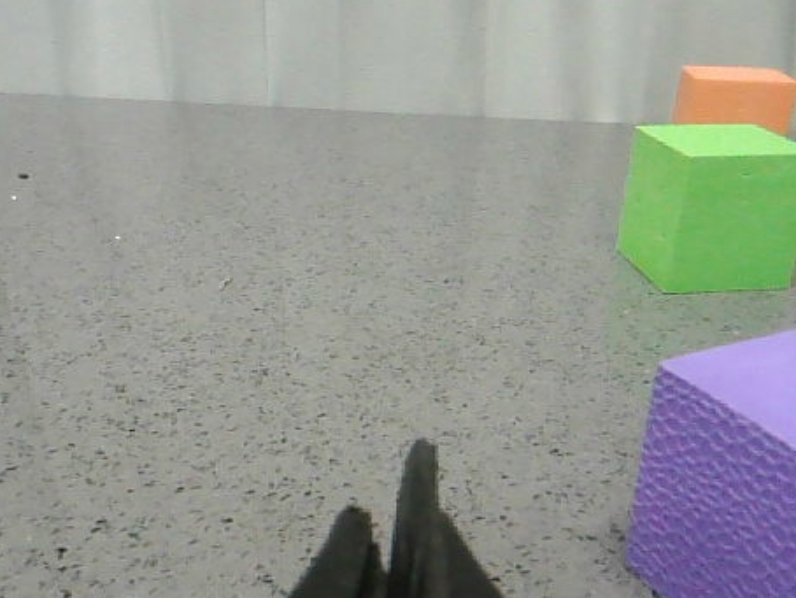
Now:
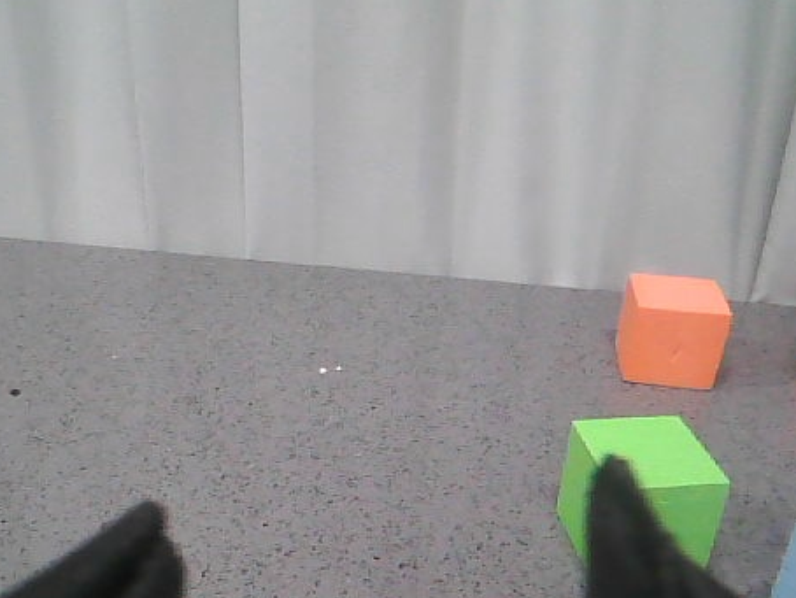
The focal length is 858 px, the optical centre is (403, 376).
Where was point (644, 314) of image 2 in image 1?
[703, 87]
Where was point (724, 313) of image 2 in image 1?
[791, 82]
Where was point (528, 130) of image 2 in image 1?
out of view
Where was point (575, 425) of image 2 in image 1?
[639, 128]
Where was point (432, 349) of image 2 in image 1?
[468, 158]
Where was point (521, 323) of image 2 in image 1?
[563, 143]
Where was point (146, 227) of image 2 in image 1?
[164, 78]
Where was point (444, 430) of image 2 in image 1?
[486, 203]
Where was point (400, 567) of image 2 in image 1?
[446, 283]
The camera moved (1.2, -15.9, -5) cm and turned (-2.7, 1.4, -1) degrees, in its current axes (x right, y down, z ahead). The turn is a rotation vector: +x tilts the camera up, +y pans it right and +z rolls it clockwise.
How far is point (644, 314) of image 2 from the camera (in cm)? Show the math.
In image 1: (703, 87)
Lens distortion: small
With the camera's turn undone = (703, 87) rotated by (2.7, -1.4, 1) degrees = (690, 49)
Shift in y = 49 - 314 = -265 px
Pixels from centre = 49 - 376 = -327 px
Depth = (focal length * move down - pixels from centre * move ahead) / shift = (858 * (-15.9) - (-327) * (-5)) / (-265) = (-13642.2 - 1635) / (-265) = -15277.2 / (-265) = 57.6 cm
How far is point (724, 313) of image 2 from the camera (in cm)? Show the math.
In image 1: (791, 82)
Lens distortion: small
With the camera's turn undone = (791, 82) rotated by (2.7, -1.4, 1) degrees = (778, 46)
Shift in y = 46 - 313 = -267 px
Pixels from centre = 46 - 376 = -330 px
Depth = (focal length * move down - pixels from centre * move ahead) / shift = (858 * (-15.9) - (-330) * (-5)) / (-267) = (-13642.2 - 1650) / (-267) = -15292.2 / (-267) = 57.3 cm
